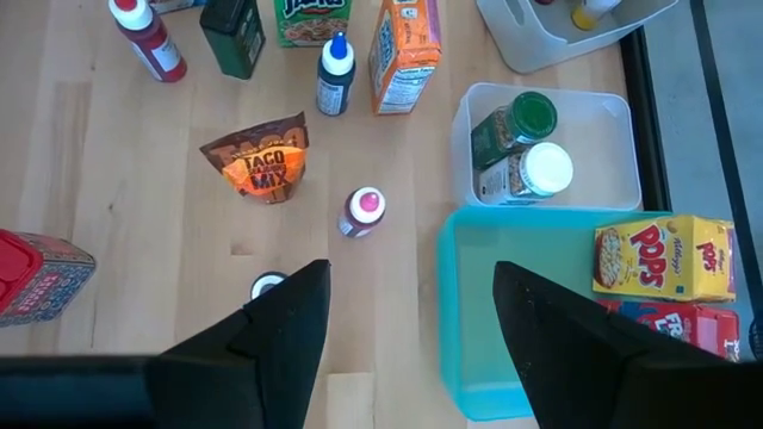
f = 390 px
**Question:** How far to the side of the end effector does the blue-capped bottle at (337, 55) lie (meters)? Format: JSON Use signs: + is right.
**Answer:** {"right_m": -0.047}

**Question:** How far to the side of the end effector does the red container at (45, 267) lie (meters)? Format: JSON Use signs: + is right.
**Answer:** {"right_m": -0.259}

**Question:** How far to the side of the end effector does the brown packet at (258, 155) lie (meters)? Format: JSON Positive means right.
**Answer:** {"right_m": -0.109}

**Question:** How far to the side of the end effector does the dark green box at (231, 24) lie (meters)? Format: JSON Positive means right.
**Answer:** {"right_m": -0.140}

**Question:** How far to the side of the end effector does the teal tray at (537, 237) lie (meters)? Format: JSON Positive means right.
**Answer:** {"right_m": 0.166}

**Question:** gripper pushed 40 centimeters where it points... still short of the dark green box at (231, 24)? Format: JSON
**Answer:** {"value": false}

